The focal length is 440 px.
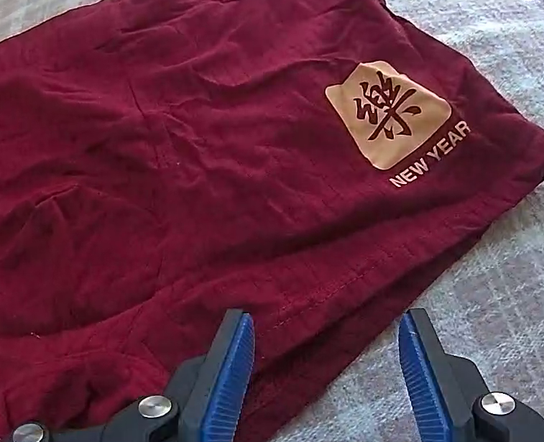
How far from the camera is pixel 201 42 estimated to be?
213 millimetres

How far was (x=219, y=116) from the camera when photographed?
0.191 m

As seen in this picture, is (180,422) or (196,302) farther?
(196,302)

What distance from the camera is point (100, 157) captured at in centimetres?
19.0

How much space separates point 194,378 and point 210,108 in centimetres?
13.4

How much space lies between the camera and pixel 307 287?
6.37 inches

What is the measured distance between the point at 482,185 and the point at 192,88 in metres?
0.138

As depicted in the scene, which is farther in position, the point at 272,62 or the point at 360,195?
the point at 272,62

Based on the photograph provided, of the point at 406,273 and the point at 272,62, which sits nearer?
the point at 406,273

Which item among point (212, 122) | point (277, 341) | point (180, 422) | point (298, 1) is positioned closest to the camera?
point (180, 422)

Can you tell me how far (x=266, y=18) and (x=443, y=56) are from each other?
0.093 metres

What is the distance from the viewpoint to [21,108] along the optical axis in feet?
0.685

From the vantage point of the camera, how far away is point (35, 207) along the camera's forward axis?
0.180 metres

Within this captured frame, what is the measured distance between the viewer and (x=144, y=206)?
0.179 metres

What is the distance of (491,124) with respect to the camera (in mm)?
169

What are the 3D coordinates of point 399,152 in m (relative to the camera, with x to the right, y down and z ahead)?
(0.052, -0.029, 0.176)

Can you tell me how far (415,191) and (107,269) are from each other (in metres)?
0.128

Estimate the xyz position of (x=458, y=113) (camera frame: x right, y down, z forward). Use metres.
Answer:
(0.079, -0.046, 0.173)

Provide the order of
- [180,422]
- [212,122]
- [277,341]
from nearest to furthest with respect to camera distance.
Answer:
1. [180,422]
2. [277,341]
3. [212,122]

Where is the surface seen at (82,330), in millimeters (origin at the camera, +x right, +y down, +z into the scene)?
(-77, 44, 162)

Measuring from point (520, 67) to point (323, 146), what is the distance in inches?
4.96

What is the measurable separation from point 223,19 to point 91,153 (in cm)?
9.8

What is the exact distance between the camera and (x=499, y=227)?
0.170m
